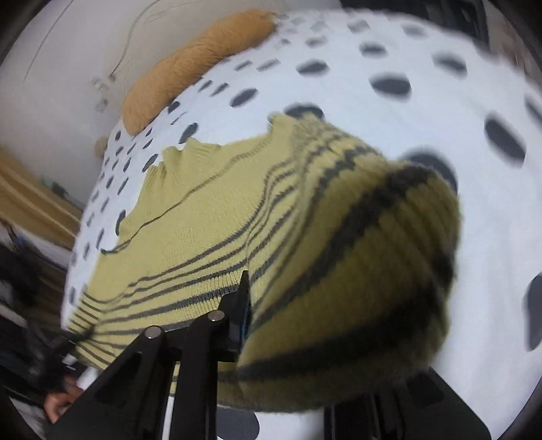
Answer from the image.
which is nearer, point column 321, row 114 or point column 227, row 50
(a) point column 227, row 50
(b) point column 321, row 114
b
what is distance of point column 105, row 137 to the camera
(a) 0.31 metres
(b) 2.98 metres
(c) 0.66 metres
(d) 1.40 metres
d
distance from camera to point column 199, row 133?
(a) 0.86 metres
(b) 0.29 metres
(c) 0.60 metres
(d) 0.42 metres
d
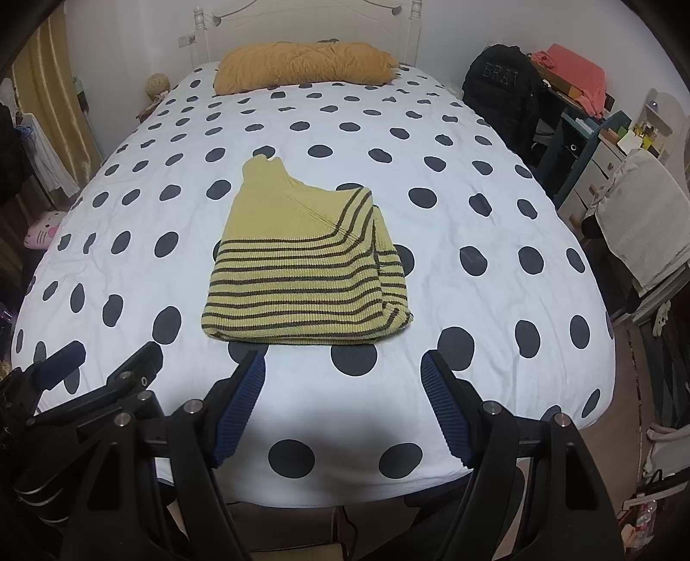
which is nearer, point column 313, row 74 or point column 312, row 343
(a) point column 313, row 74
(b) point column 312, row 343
b
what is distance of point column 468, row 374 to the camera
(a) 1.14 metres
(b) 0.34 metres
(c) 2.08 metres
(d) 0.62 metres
b
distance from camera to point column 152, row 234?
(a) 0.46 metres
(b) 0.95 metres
a
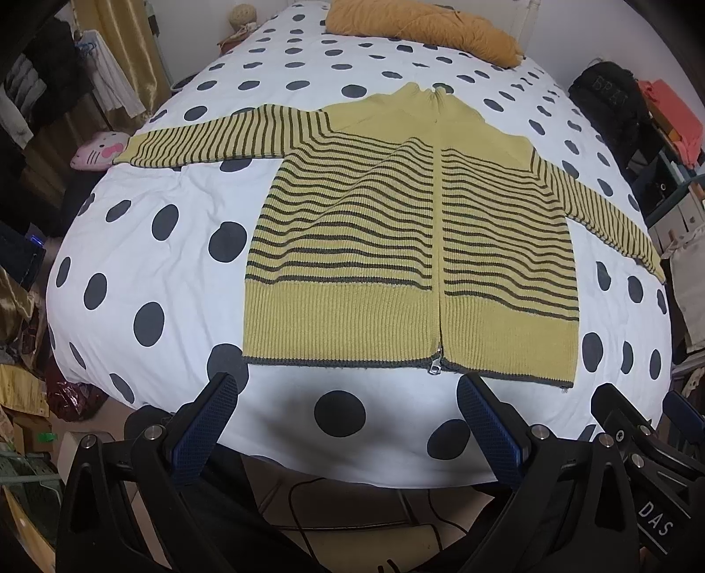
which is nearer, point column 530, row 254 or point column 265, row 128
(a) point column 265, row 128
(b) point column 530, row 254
b
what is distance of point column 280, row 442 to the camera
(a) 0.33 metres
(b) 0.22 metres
a
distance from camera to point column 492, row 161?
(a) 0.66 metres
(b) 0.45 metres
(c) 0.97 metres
b
